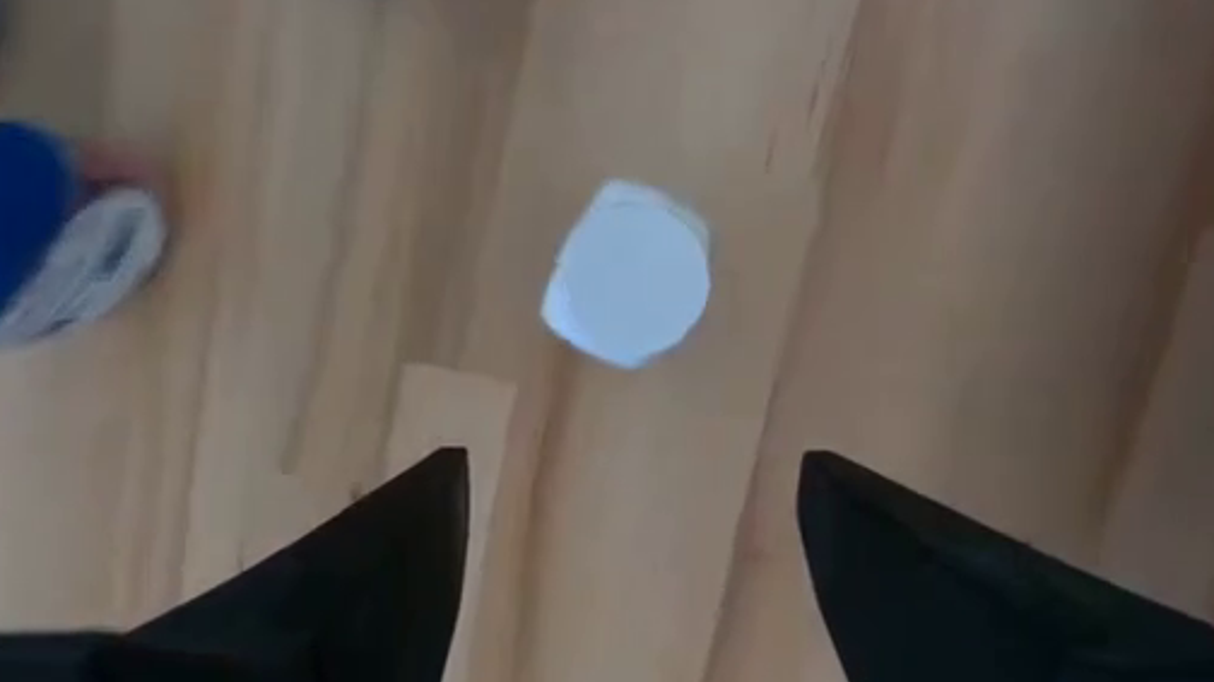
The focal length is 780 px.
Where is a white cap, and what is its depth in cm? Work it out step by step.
Pixel: (627, 297)
Opposite edges: (595, 354), (674, 197)
Size in the image = sqrt((674 - 595)**2 + (354 - 197)**2) = 176 px
True size ~ 4.5 cm
Depth = focal length * true size / size in the image = 780 * 4.5 / 176 = 19.9 cm
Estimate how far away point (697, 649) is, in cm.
30.8
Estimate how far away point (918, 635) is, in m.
0.078
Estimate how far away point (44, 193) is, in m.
0.206
